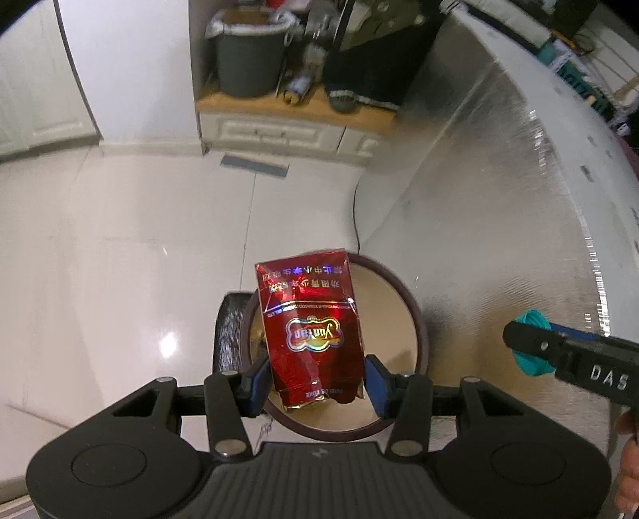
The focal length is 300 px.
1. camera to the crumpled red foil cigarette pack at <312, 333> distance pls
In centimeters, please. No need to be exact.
about 15 cm
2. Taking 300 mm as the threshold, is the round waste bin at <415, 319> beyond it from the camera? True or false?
true
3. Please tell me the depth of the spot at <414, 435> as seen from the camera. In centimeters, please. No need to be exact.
about 6 cm
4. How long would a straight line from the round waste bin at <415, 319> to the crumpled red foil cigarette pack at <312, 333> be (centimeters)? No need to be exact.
about 29 cm
